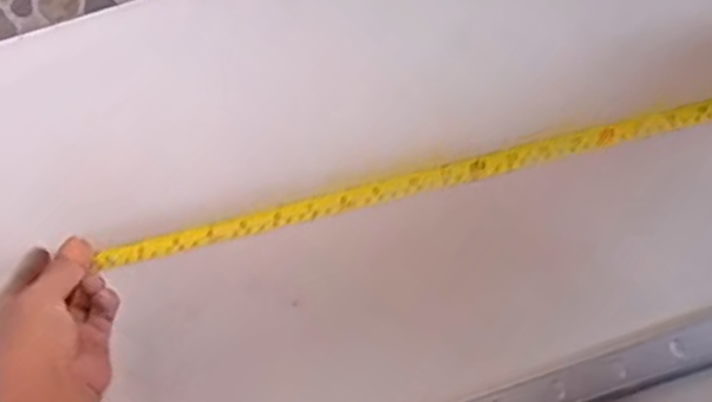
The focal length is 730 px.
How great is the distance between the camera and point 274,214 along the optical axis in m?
0.556

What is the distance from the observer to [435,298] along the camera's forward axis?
0.614 metres

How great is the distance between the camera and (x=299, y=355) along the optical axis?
0.639 m

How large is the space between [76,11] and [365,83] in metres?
0.285

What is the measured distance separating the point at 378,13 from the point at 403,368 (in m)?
0.327

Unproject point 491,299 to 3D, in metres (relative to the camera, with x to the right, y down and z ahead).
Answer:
(0.113, 0.082, 0.600)

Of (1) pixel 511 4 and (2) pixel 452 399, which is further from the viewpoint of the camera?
(1) pixel 511 4

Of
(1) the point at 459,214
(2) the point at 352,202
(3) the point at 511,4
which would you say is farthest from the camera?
(3) the point at 511,4

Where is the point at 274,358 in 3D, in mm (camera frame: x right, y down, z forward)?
(-67, 133, 643)

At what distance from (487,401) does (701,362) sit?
6.93 inches

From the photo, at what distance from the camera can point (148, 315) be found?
669mm

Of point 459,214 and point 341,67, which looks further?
point 341,67

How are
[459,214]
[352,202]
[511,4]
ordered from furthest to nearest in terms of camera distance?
[511,4] > [459,214] > [352,202]

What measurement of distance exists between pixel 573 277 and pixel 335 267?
202 mm

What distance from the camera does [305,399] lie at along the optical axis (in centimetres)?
63.1

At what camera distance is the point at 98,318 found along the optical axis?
1.878 feet

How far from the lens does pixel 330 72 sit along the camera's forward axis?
0.715m

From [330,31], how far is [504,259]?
0.901 ft

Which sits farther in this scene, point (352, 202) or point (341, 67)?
point (341, 67)

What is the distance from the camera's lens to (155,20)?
70.3 cm

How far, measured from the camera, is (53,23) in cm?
74.1

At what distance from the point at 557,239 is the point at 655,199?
0.099m

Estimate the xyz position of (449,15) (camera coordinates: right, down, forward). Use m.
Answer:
(0.090, -0.177, 0.691)
